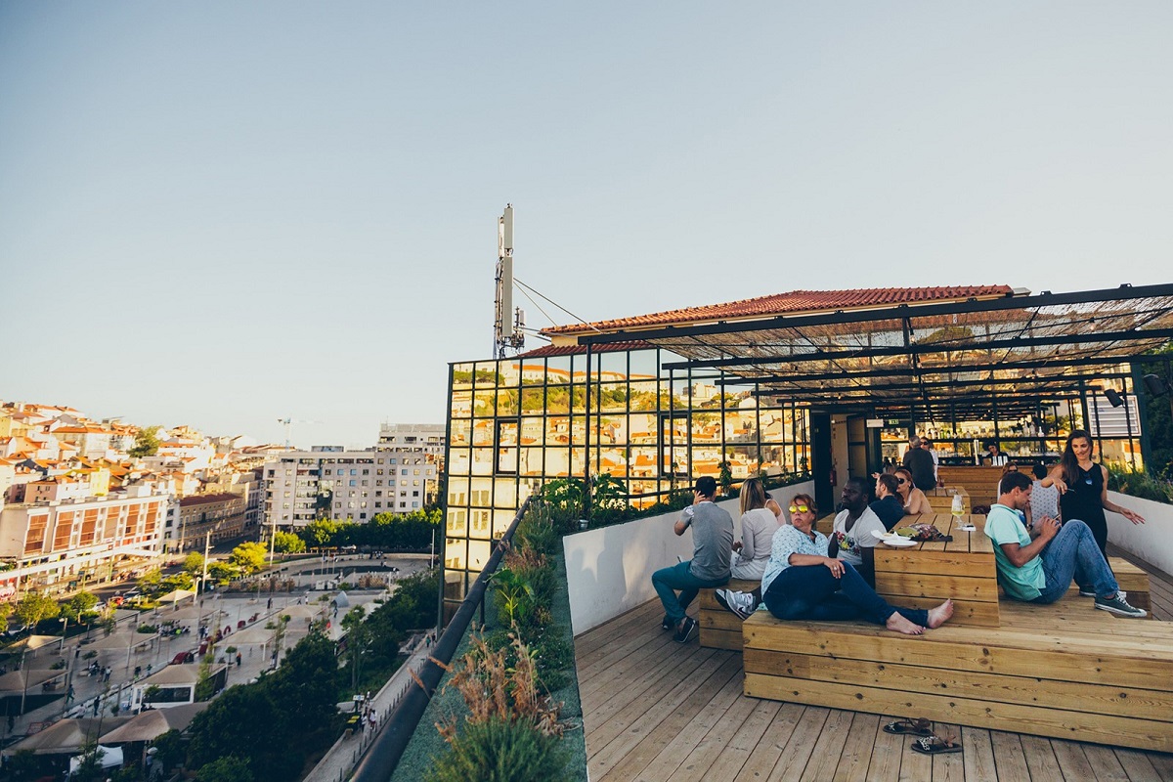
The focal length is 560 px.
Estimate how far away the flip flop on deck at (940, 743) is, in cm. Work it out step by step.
Endpoints: (911, 748), (960, 744)
Physical span ≈ 23.8 cm
Span in the image = √((960 − 911)² + (748 − 744)²) = 49 px
Depth = focal length × physical span ÷ span in the image = 560 × 23.8 ÷ 49 = 272.0 cm
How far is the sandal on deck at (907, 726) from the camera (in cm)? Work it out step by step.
Endpoints: (882, 727), (931, 727)
Physical span ≈ 25.8 cm
Span in the image = 931 − 882 = 49 px
Depth = focal length × physical span ÷ span in the image = 560 × 25.8 ÷ 49 = 294.9 cm
